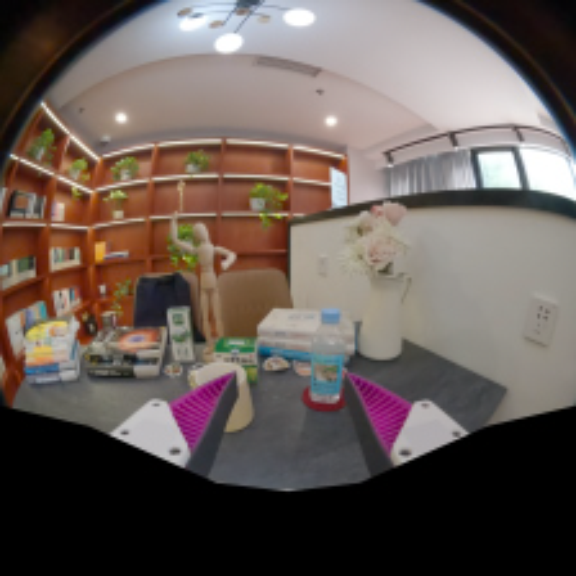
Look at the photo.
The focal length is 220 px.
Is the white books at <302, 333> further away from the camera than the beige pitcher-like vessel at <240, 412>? yes
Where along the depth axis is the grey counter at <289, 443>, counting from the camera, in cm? 26.5 cm
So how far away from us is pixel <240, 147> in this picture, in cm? 219.7 cm
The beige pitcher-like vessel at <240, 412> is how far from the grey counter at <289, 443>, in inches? 3.4 in
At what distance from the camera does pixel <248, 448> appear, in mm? 250 mm
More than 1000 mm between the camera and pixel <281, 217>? yes
